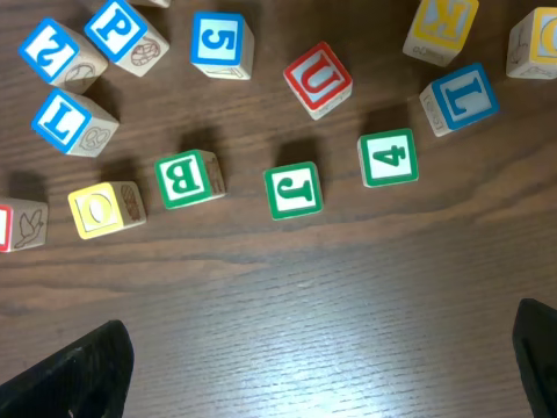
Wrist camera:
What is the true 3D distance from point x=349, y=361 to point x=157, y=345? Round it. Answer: about 14 centimeters
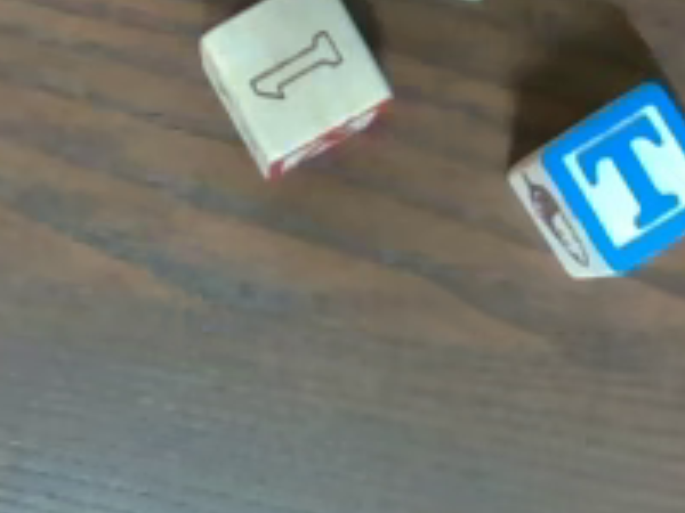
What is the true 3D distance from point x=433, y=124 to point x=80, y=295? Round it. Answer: about 9 centimeters
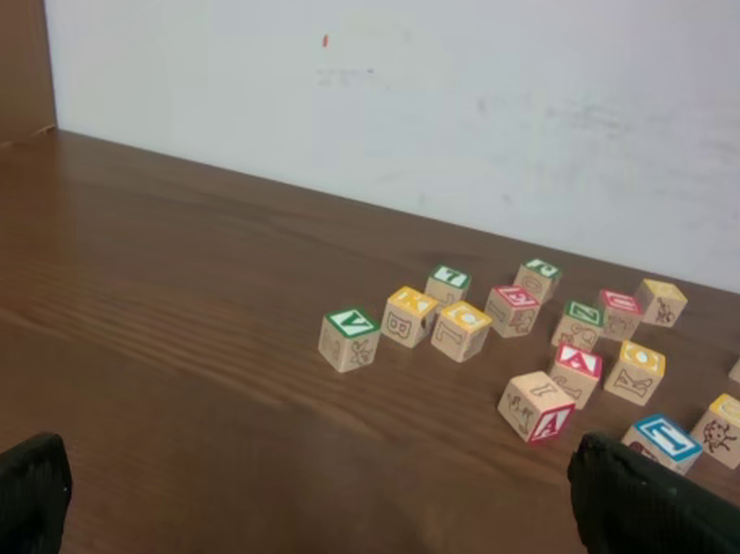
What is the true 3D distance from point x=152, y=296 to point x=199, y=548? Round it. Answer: about 21 centimeters
